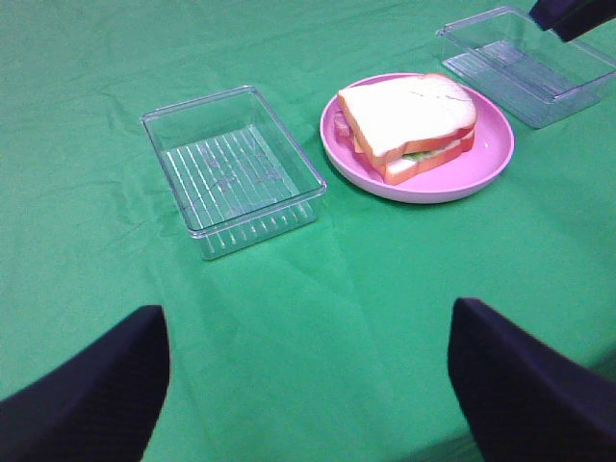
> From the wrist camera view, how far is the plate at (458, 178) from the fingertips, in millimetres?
about 428 millimetres
